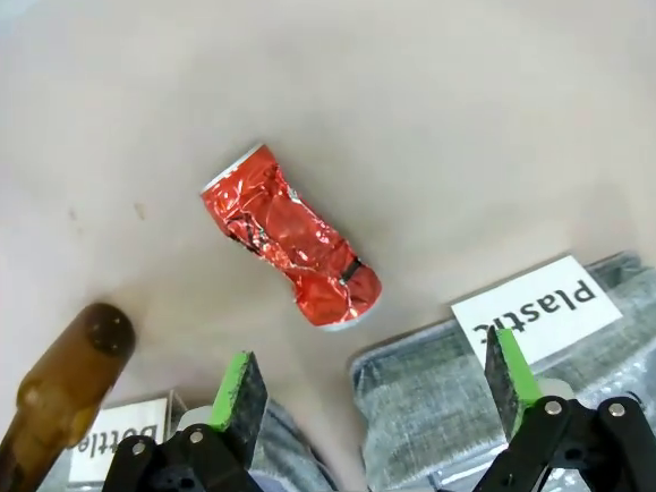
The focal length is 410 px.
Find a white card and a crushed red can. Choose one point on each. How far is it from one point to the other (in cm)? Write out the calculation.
White card: pixel (554, 304), depth ≈ 27.5 cm
Crushed red can: pixel (249, 198), depth ≈ 22.0 cm
Gap in the image plane ≈ 21.4 cm
Depth gap = 27.5 - 22.0 = 5.5 cm
Total distance = √(gap in the image plane² + depth gap²) = √(21.4² + 5.5²) = 22.1 cm
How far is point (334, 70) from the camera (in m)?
0.247
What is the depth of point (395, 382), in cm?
27.7
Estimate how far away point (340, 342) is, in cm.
30.7
